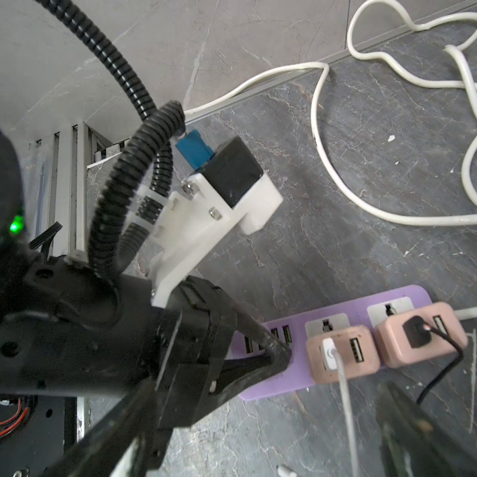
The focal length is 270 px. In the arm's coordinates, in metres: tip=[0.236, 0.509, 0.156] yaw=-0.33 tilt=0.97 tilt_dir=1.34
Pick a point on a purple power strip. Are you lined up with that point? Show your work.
Purple power strip: pixel (293, 380)
Spot straight below the gripper: (293, 393)
Error right in the picture ≈ 0.002 m
Error up in the picture ≈ 0.008 m
Picture right, in the arm's axes = (cos(yaw), sin(yaw)) = (cos(-0.33), sin(-0.33)) = (0.946, -0.324)
Picture up, in the arm's axes = (-sin(yaw), cos(yaw)) = (0.324, 0.946)
Move = error right × picture right + error up × picture up = 0.002 × (0.946, -0.324) + 0.008 × (0.324, 0.946) = (0.004, 0.007) m
Goal = tip + move = (0.236, 0.509) + (0.004, 0.007) = (0.240, 0.516) m
Length of the move = √(0.004² + 0.007²) = 0.008 m
Lined up (within 0.02 m)? 0.008 < 0.02, so yes
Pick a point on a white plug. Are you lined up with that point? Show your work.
White plug: pixel (327, 345)
Spot straight below the gripper: (293, 393)
Error right in the picture ≈ 0.025 m
Error up in the picture ≈ 0.023 m
Picture right, in the arm's axes = (cos(yaw), sin(yaw)) = (cos(-0.33), sin(-0.33)) = (0.946, -0.324)
Picture up, in the arm's axes = (-sin(yaw), cos(yaw)) = (0.324, 0.946)
Move = error right × picture right + error up × picture up = 0.025 × (0.946, -0.324) + 0.023 × (0.324, 0.946) = (0.031, 0.014) m
Goal = tip + move = (0.236, 0.509) + (0.031, 0.014) = (0.267, 0.523) m
Length of the move = √(0.031² + 0.014²) = 0.034 m
Lined up (within 0.02 m)? 0.034 ≥ 0.02, so no
